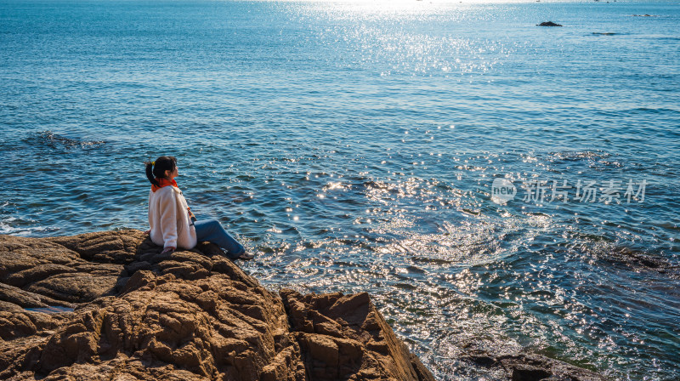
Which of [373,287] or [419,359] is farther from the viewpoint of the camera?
[373,287]

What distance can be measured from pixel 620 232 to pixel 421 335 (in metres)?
8.97

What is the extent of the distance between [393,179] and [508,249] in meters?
7.10

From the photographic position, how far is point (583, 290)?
13.5 meters

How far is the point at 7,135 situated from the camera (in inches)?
1075

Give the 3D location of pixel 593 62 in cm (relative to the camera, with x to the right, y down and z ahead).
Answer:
(2724, -1373, 5584)

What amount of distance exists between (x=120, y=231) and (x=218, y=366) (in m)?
5.72

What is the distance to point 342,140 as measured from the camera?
90.9 feet

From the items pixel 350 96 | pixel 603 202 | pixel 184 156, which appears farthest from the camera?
pixel 350 96

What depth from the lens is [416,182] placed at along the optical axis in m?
21.5

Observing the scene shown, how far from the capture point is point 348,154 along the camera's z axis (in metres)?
25.3

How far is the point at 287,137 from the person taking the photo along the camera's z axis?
28.5 metres

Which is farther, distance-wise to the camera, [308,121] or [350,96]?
[350,96]

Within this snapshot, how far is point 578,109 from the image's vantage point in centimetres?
3447

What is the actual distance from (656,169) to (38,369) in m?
24.2

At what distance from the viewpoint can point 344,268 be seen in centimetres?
1470

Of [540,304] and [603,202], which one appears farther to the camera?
[603,202]

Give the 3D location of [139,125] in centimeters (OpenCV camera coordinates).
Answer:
(-1166, -379, 3030)

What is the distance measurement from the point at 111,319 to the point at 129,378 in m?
1.07

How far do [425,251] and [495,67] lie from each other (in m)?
44.6

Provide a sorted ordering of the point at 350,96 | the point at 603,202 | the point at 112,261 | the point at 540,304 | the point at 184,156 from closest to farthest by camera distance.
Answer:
1. the point at 112,261
2. the point at 540,304
3. the point at 603,202
4. the point at 184,156
5. the point at 350,96

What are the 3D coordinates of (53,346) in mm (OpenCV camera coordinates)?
(-3468, 1886, 6289)

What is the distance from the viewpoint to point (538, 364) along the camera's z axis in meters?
10.3
